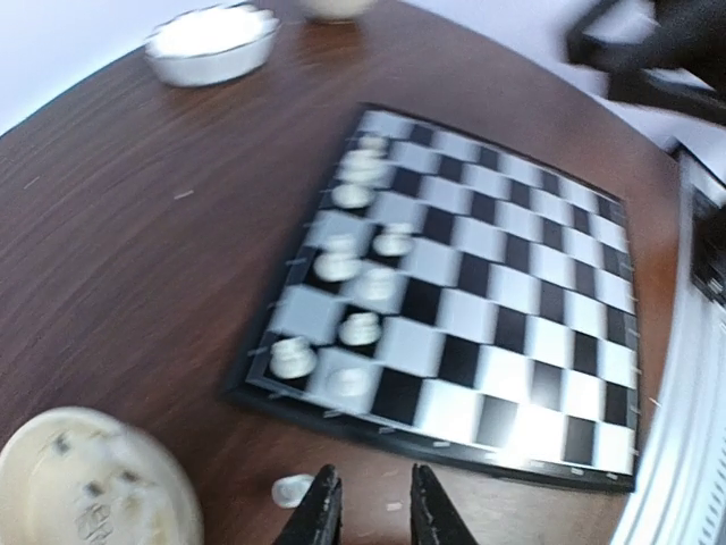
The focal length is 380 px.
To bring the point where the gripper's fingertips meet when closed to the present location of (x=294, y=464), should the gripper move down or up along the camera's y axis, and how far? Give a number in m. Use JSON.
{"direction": "down", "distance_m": 0.049}

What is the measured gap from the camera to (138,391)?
0.199 metres

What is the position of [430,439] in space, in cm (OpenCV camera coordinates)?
(3.2, 8.7, 19.9)

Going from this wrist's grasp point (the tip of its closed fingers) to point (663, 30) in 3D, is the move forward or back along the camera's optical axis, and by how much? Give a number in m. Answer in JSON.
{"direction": "back", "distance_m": 0.022}

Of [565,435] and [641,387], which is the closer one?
[565,435]

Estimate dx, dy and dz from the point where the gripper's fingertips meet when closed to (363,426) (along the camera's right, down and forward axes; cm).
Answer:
(-0.6, 2.4, 10.5)

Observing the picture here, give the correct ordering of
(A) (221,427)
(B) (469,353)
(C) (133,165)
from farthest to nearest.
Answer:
1. (C) (133,165)
2. (B) (469,353)
3. (A) (221,427)

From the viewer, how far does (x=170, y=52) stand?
1.102ft

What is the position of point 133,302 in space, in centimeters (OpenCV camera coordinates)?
(-16.4, 1.3, 22.5)

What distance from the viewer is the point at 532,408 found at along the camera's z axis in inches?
8.48

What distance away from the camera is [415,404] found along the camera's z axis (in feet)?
0.681

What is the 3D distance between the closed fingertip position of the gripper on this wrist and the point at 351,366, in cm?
12.1

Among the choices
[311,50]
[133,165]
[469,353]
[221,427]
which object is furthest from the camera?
[311,50]

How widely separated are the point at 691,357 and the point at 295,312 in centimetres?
35.5

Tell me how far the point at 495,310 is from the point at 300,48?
0.383m

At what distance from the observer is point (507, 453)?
200mm

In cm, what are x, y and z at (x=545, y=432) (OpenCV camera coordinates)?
(10.7, 9.2, 20.9)

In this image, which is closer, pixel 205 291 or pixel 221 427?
pixel 221 427

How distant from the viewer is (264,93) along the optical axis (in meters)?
0.346

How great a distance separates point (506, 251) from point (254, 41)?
0.322 meters

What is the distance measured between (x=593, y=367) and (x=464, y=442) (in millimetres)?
114

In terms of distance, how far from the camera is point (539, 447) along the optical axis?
0.204 m

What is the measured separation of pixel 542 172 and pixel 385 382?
9.75 inches

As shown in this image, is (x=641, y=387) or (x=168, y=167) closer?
(x=641, y=387)

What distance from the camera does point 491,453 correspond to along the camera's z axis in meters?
0.199

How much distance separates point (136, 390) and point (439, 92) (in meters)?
0.404

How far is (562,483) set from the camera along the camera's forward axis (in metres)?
0.195
